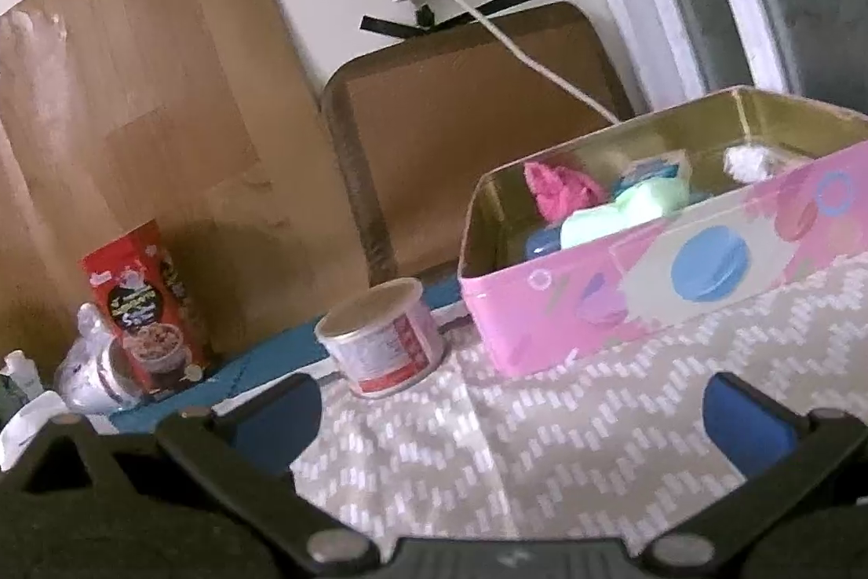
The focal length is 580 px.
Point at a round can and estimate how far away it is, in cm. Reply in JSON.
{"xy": [383, 338], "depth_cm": 36.2}
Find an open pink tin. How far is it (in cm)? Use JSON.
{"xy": [690, 275], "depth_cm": 31.3}
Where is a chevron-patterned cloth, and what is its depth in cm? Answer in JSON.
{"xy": [603, 416], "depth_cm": 27.2}
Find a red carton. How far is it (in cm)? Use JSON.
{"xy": [144, 306], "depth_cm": 51.6}
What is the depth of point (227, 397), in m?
0.466
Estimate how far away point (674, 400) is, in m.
0.264
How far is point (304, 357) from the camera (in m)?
0.497
